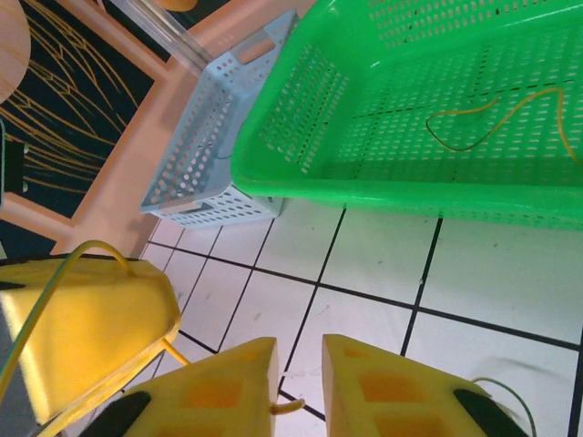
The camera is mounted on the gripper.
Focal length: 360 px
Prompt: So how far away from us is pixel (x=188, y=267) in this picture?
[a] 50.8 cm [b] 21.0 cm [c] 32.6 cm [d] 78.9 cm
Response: a

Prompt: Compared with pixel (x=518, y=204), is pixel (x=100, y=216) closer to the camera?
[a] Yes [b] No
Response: b

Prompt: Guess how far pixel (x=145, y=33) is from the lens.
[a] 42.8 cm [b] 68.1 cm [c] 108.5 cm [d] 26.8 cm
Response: b

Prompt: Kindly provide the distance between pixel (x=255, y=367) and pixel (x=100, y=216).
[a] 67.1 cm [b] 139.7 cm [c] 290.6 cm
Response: a

